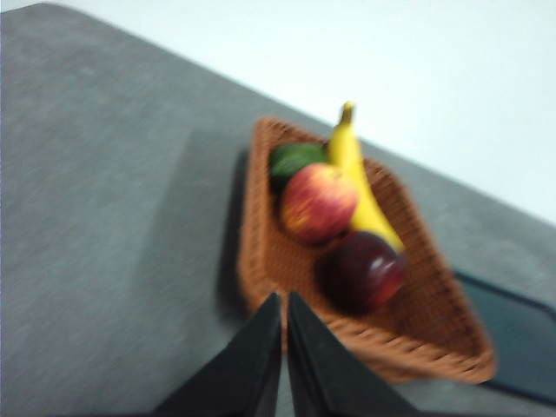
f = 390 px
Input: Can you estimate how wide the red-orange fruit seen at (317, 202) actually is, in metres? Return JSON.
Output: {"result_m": 0.070}
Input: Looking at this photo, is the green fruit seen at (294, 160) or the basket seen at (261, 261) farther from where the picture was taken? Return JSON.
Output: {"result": "green fruit"}
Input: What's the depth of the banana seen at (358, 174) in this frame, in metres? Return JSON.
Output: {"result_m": 0.424}
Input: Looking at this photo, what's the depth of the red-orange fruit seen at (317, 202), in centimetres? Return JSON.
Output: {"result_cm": 34.0}
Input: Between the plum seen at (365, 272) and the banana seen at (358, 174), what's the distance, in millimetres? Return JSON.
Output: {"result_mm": 153}
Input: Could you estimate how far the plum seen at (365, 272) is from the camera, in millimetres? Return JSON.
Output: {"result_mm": 298}
